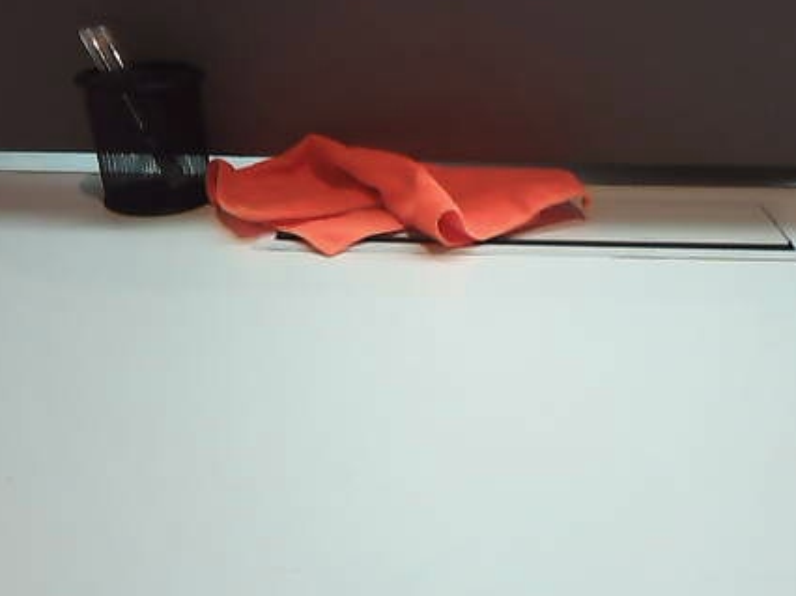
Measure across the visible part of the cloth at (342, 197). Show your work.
Actual size ≈ 25.9 cm
Edge pixels: (208, 179), (530, 224)
Apparent size = √((530 - 208)² + (224 - 179)²) = 325 px
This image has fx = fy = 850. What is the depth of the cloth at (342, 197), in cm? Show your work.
Depth = focal length × actual size / apparent size = 850 × 25.9 / 325 = 67.7 cm
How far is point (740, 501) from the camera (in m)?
0.366
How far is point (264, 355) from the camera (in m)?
0.471
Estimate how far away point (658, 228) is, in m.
0.646
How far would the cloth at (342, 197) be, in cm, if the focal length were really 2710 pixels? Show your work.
Depth = focal length × actual size / apparent size = 2710 × 25.9 / 325 = 216.0 cm
